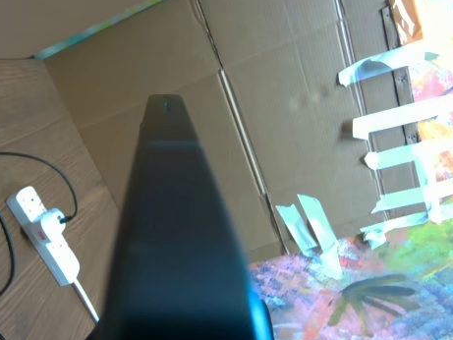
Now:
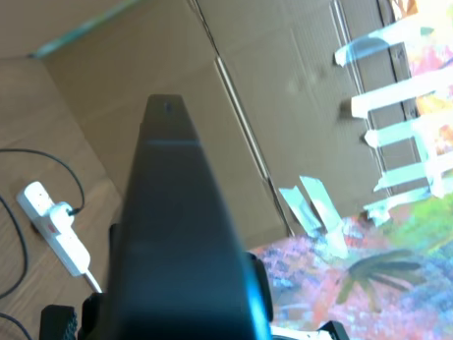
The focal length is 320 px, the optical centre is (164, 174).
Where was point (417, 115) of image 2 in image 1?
[417, 140]
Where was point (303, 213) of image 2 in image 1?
[299, 232]
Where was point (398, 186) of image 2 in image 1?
[396, 209]
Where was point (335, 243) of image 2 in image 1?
[330, 263]
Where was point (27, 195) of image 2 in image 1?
[18, 199]
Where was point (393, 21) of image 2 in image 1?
[398, 44]
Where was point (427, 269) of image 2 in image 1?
[422, 295]
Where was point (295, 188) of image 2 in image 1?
[292, 206]
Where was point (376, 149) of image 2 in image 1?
[376, 172]
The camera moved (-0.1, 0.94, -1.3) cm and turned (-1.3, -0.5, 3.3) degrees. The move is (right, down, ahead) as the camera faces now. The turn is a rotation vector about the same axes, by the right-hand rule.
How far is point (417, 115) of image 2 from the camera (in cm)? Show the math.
In image 1: (417, 140)
Lens distortion: small
Corrected for the turn = (417, 140) rotated by (1.3, 0.5, -3.3) degrees = (420, 118)
Disparity in x = 420 - 417 = 3 px, too small to triangulate
Depth by eye: about 86.0 cm
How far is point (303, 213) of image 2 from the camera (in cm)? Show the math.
In image 1: (299, 232)
Lens distortion: small
Corrected for the turn = (299, 232) rotated by (1.3, 0.5, -3.3) degrees = (305, 217)
Disparity in y = 217 - 213 = 4 px, too small to triangulate
Depth by eye: about 98.9 cm
